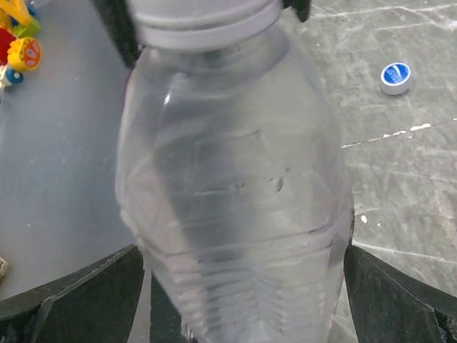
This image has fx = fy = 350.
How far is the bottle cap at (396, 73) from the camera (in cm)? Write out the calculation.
Actual size ~ 3.3 cm
Endpoints: (396, 63), (396, 94)
Size in pixels = 94 - 63 = 31 px
Depth = focal length * actual size / size in pixels = 350 * 3.3 / 31 = 37.3 cm
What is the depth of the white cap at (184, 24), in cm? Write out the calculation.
Actual size ~ 3.2 cm
Endpoints: (135, 24), (271, 24)
Size in pixels = 271 - 135 = 136 px
Depth = focal length * actual size / size in pixels = 350 * 3.2 / 136 = 8.2 cm
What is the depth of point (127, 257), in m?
0.132
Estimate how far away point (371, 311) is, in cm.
11.4
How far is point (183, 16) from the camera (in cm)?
7.6
